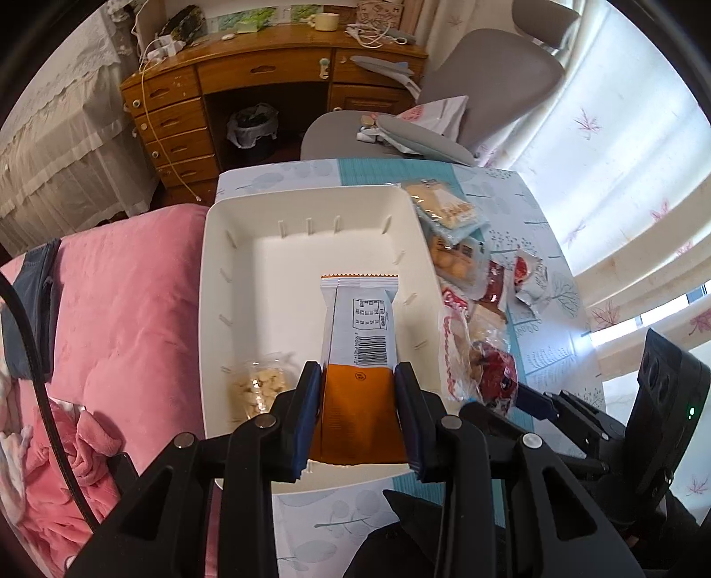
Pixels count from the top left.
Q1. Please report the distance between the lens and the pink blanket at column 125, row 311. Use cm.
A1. 42.1cm

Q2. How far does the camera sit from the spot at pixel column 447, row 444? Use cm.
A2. 7.2cm

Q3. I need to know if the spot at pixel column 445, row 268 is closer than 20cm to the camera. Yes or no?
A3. no

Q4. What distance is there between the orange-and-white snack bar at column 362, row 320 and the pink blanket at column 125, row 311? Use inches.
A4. 21.8in

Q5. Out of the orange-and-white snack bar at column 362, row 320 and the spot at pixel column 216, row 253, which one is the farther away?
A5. the spot at pixel column 216, row 253

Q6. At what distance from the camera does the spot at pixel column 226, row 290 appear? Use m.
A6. 0.328m

